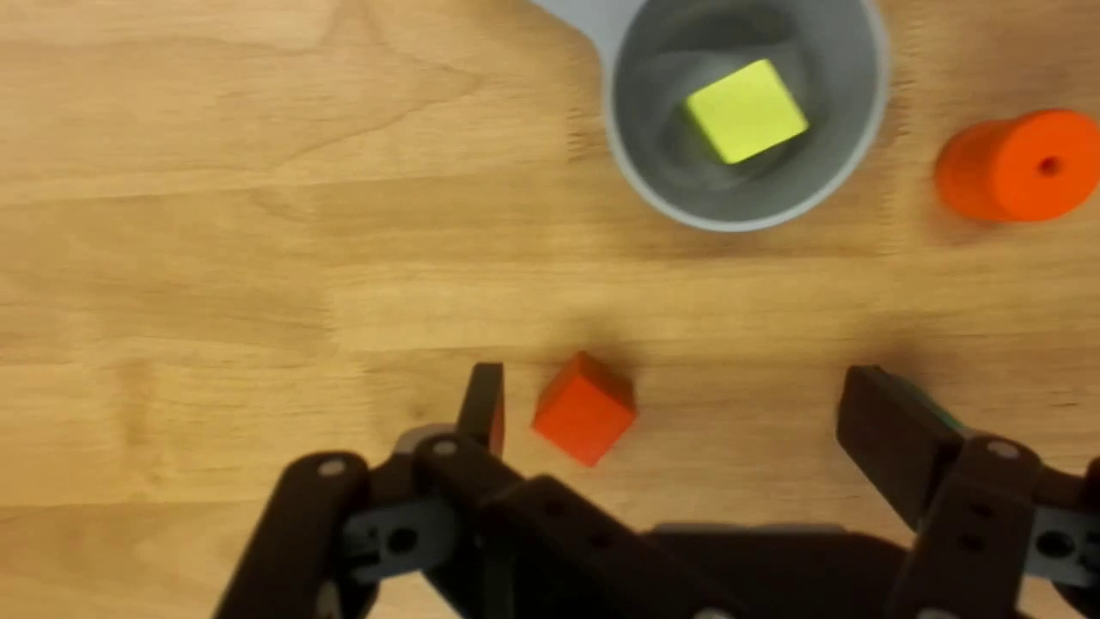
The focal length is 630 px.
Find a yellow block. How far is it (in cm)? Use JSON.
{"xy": [748, 113], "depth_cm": 21.7}
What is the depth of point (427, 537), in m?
0.115
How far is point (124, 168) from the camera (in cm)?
27.6
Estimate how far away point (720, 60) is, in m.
0.244
